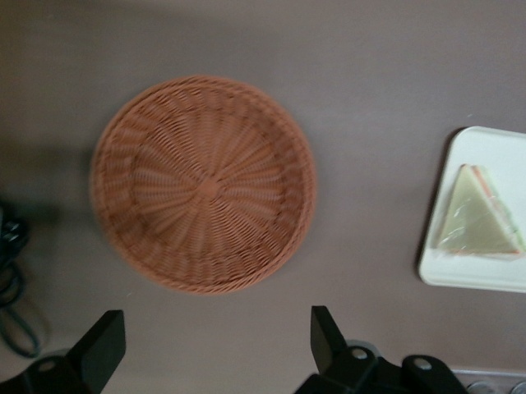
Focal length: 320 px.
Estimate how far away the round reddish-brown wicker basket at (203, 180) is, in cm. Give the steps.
True span ≈ 29.4 cm
Edge pixels: (91, 185), (315, 185)
Span in the image = 315 - 91 = 224 px
Distance from the camera = focal length * true span / span in the image = 320 * 29.4 / 224 = 42.0 cm
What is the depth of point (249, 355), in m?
0.548
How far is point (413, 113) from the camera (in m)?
0.479
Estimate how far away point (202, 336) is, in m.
0.531
